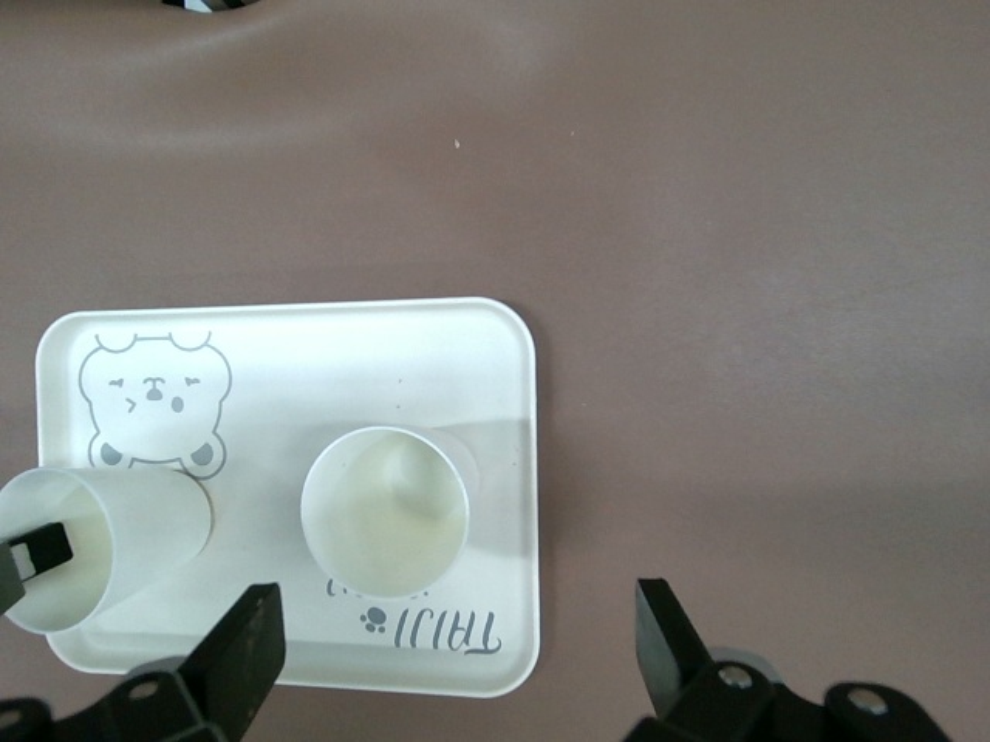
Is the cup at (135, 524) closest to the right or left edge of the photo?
left
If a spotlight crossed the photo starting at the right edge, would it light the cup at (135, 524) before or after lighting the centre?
after
